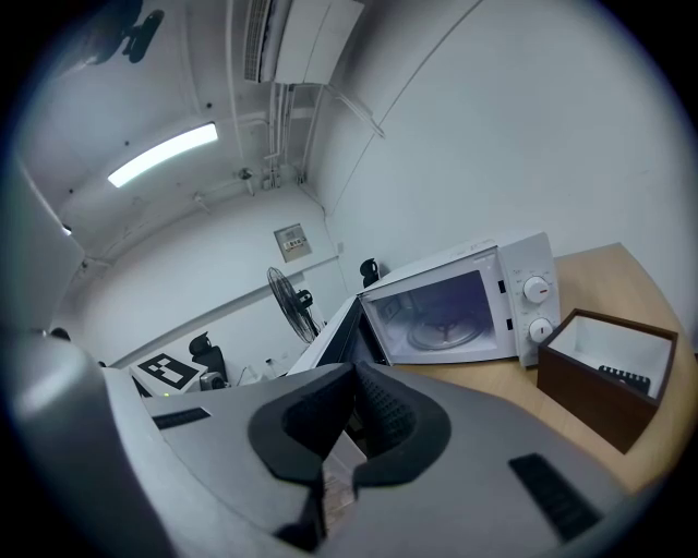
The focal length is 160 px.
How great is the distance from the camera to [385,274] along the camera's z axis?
209.4 centimetres

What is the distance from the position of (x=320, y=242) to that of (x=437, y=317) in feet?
8.854

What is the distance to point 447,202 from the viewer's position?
1028 mm

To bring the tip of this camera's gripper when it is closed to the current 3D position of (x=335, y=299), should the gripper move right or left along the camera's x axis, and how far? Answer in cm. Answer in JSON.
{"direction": "left", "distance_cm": 28.8}

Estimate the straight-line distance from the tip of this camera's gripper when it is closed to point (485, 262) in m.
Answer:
0.308

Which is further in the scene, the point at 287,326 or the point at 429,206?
the point at 287,326

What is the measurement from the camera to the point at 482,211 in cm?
84.1

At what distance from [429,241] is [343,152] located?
5.098 feet

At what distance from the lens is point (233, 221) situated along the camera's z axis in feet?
7.948

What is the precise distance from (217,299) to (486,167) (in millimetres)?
3457

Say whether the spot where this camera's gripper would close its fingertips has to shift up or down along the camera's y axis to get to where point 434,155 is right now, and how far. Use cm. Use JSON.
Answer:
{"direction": "up", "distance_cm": 94.8}

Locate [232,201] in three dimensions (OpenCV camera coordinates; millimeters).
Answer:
(-2152, -1453, 2436)

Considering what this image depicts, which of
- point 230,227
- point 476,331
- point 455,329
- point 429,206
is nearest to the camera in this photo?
point 476,331

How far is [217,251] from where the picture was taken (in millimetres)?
2284

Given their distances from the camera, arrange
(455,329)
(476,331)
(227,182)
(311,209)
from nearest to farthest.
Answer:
(476,331), (455,329), (227,182), (311,209)

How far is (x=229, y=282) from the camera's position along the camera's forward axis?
2322 mm

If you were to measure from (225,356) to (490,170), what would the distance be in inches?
147.94

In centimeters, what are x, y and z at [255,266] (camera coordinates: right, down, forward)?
(-159.1, -24.4, 250.7)

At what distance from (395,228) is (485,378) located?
1561mm

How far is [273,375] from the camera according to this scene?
96.19 inches

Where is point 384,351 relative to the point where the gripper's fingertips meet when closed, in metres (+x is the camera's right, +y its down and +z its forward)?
(0.107, 0.164, 0.374)

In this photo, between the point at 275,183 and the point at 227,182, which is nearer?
the point at 227,182

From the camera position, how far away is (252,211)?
8.389ft

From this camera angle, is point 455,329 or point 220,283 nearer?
point 455,329

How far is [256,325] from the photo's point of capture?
244.9cm

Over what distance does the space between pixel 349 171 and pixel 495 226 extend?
67.88 inches

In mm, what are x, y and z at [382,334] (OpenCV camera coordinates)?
(92, 161, 483)
